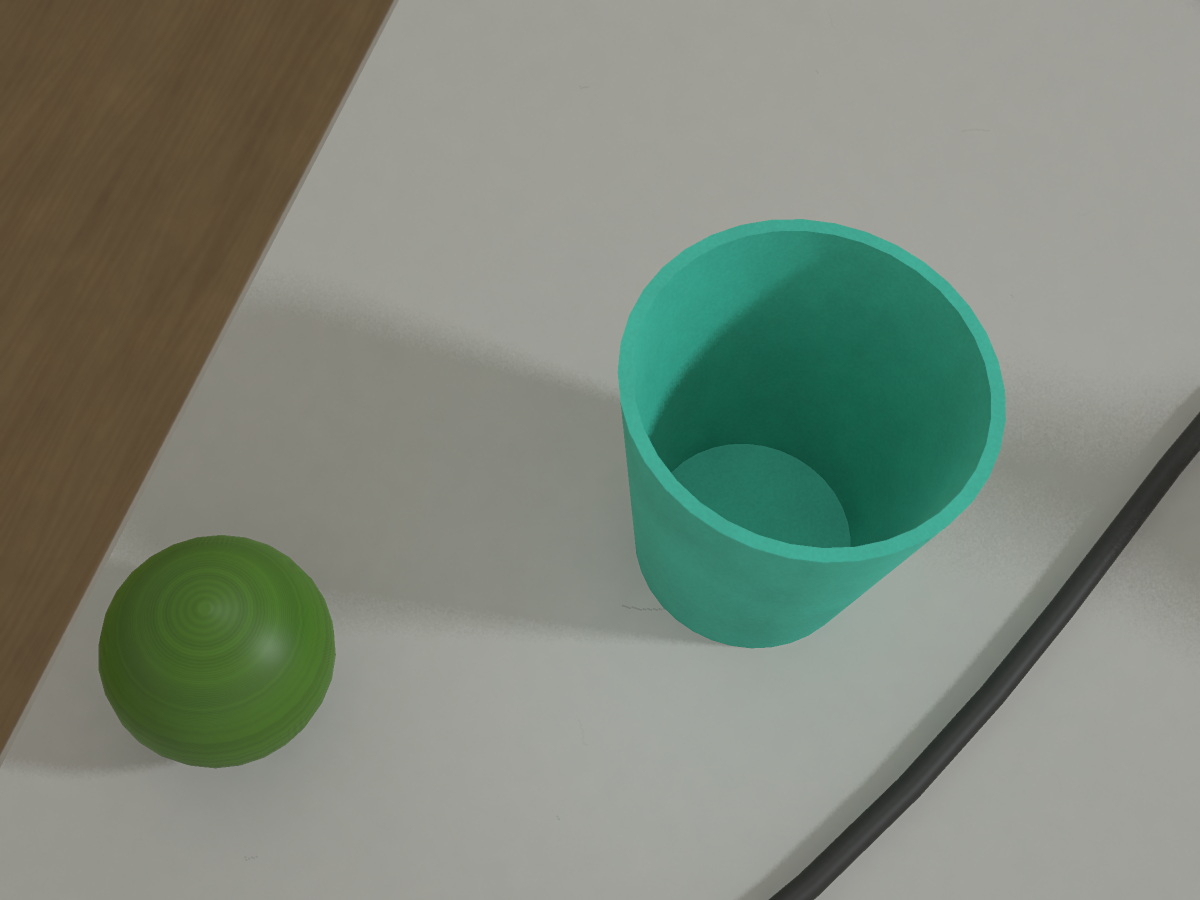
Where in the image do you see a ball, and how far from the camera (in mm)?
(216,651), 330 mm

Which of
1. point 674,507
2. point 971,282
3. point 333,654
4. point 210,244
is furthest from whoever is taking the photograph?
point 210,244

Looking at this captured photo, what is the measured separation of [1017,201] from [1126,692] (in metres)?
0.14

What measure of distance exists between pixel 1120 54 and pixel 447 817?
29.7 cm

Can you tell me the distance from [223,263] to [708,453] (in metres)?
1.15

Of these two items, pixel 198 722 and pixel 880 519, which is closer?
pixel 198 722

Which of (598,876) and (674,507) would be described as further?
(598,876)

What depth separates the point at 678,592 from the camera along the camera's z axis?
1.219 feet

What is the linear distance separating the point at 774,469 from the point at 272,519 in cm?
12.3

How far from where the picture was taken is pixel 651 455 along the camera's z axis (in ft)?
1.06

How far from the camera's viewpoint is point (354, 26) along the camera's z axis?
63.97 inches

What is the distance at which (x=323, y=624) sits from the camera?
0.35 metres

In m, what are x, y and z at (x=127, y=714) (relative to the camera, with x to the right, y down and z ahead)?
(-0.097, 0.054, 0.338)

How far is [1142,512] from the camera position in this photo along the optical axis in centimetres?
41.0

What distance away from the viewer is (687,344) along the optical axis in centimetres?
36.8

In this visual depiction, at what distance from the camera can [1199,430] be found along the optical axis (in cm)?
42.2

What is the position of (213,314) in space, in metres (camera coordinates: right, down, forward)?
(-0.342, -0.120, 1.464)

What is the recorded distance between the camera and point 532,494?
0.41 meters
